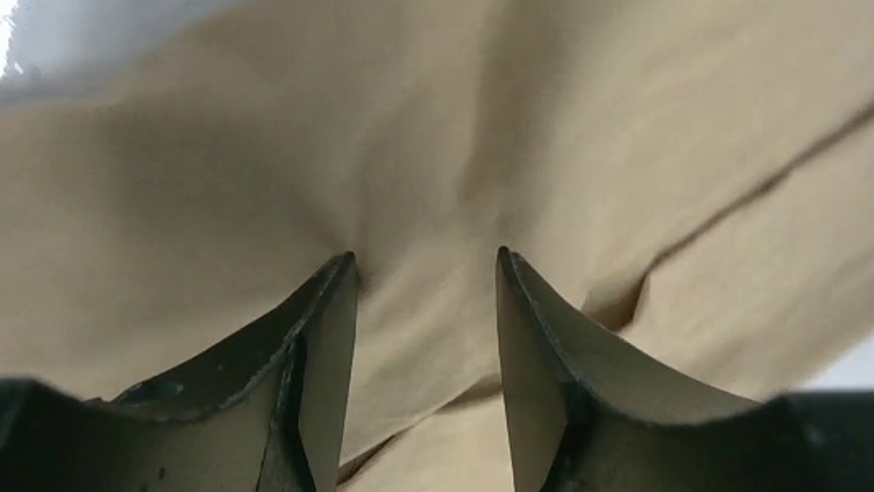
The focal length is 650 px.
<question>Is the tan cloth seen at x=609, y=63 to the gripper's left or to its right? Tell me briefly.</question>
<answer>That's right.</answer>
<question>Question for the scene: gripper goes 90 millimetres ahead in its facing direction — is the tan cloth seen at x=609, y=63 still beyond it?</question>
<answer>No</answer>
